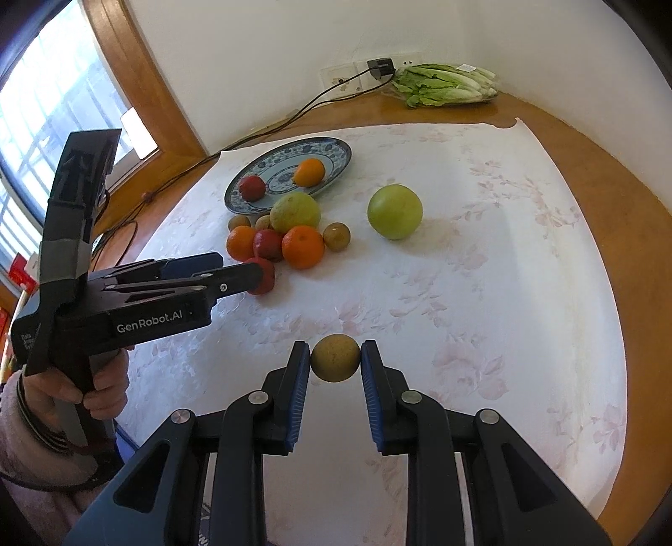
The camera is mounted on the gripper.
**Estimate depth: the small brown round fruit at pixel (335, 358). Tell me briefly.**
Roughly 11.2 cm from the viewpoint.

**Seen from the camera, which is farther off, pixel (301, 189) or pixel (328, 90)? Answer in a sentence.**
Pixel (328, 90) is further.

**At what distance from the camera does pixel (455, 222) appear? Answer in a sentence.**
That's 20.9 cm.

**As seen in the photo, which lies farther from the camera: pixel (519, 315) or pixel (153, 239)? Tell me briefly.**
Farther: pixel (153, 239)

**How far does the camera sit from pixel (140, 262)? Tell me briefly.**
About 17.5 cm from the camera.

**From this vantage point, how far off is pixel (268, 489)? Tell me briefly.**
12.4 cm or so.

